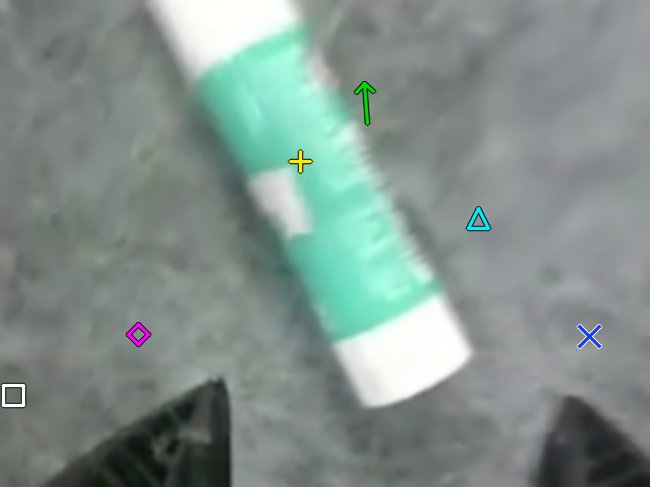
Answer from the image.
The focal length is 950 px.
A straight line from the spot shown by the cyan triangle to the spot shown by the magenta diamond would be 6.4 centimetres long.
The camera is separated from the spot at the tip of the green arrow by 17.1 centimetres.
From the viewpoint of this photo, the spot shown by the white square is 16.1 centimetres away.
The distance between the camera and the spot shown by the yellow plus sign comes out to 15.2 centimetres.
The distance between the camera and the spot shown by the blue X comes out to 17.3 centimetres.
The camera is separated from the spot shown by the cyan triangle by 17.2 centimetres.
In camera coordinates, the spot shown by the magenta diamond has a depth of 16.4 centimetres.
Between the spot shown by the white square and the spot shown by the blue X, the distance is 10.2 centimetres.
